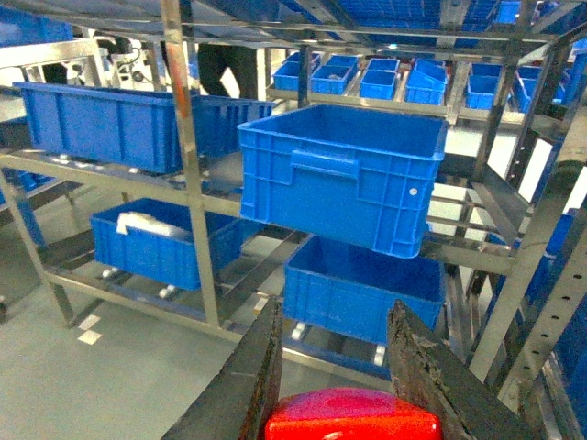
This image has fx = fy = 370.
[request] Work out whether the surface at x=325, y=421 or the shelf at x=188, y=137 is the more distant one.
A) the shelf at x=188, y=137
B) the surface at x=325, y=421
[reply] A
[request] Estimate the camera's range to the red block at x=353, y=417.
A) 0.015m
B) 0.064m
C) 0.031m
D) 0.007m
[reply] B
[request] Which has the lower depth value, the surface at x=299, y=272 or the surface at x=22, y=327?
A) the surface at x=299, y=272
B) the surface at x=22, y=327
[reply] A
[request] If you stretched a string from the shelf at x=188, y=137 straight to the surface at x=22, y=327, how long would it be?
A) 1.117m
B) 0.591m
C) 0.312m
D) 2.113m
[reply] A
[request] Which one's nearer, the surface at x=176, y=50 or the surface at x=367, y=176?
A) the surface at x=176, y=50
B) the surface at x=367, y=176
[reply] B
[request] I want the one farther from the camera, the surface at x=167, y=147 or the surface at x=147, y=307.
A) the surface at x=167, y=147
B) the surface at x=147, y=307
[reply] B
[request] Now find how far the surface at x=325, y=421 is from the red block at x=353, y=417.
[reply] 0.005m
